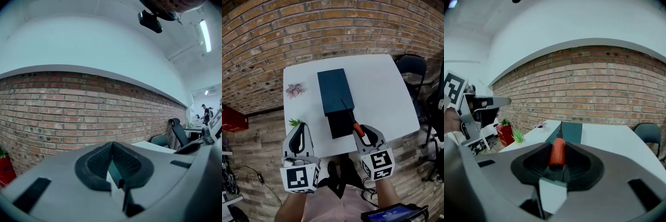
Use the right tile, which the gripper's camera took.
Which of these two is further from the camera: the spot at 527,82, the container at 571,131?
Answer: the spot at 527,82
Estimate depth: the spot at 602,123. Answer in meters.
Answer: 0.488 meters
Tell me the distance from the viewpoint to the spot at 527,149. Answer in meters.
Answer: 0.077 meters
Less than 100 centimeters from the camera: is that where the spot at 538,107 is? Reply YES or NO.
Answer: YES
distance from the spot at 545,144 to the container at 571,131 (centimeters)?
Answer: 26.2 centimeters
